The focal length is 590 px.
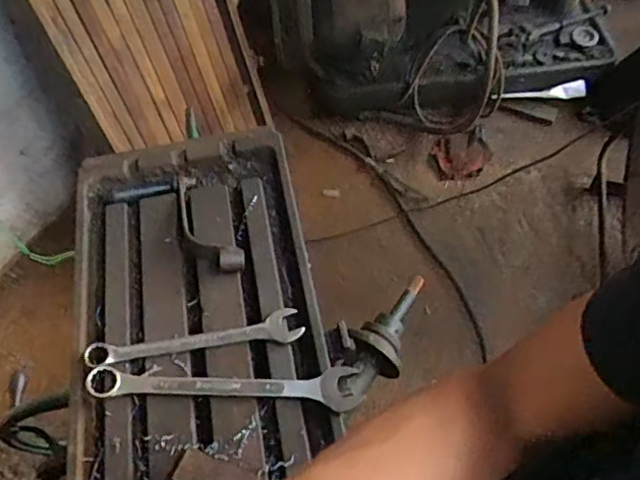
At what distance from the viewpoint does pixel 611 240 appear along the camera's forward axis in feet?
6.159

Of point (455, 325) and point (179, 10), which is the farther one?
point (455, 325)

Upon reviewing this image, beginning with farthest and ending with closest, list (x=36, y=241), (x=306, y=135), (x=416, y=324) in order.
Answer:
1. (x=306, y=135)
2. (x=36, y=241)
3. (x=416, y=324)

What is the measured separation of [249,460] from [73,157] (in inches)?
57.86

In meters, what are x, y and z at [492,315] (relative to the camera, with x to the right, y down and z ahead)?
(0.495, 0.218, 1.716)

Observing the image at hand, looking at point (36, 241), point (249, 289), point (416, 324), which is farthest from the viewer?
point (36, 241)

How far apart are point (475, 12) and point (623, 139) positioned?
24.57 inches

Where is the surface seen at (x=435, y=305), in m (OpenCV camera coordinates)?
(0.312, 0.177, 1.609)

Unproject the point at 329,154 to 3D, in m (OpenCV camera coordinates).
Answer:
(0.028, -0.270, 1.851)

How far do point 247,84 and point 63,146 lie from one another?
59.8 cm

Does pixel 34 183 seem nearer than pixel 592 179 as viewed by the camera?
Yes

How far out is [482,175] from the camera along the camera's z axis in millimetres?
1983

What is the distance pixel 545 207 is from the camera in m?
1.850

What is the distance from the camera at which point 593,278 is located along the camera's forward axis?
1.841 metres

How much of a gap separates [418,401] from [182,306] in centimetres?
33.8

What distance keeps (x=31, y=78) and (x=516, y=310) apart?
4.932 ft

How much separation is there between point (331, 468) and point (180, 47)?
1311 mm

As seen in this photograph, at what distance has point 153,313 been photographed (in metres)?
0.657

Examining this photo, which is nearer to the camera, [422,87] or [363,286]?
[363,286]

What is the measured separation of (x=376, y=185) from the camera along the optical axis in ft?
6.134

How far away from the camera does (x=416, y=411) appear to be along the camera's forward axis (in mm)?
373

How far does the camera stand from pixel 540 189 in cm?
189.1

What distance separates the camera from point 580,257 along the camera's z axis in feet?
5.991
